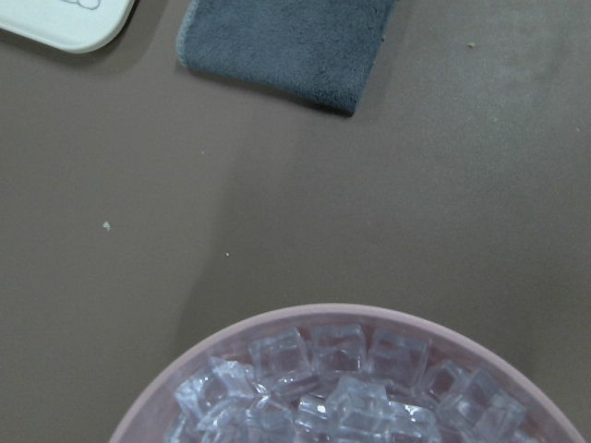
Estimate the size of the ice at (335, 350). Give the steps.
Real size ≈ 2.5 cm
Edge pixels: (312, 351), (365, 349)
Size in pixels = √((365 − 312)² + (351 − 349)²) = 53 px
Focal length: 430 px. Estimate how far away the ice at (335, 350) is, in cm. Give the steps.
Depth = focal length × real size / size in pixels = 430 × 2.5 / 53 = 20.3 cm
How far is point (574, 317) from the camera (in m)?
0.240
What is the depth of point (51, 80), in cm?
30.1
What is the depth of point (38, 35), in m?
0.297
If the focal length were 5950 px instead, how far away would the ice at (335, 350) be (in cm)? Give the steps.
Depth = focal length × real size / size in pixels = 5950 × 2.5 / 53 = 280.7 cm
